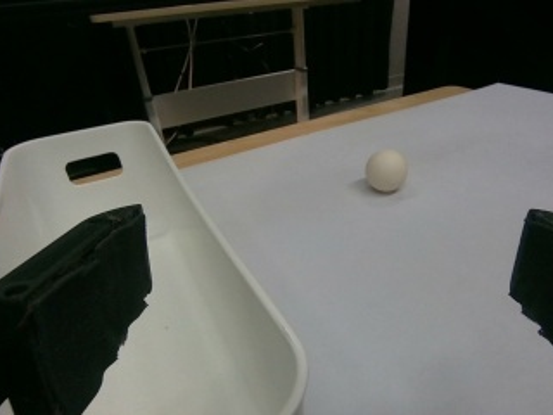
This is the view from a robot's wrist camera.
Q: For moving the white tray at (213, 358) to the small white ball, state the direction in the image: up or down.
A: Up
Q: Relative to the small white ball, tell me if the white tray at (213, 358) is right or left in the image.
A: Left
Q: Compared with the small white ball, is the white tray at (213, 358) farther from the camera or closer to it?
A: Closer
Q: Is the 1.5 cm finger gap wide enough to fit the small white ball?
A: No
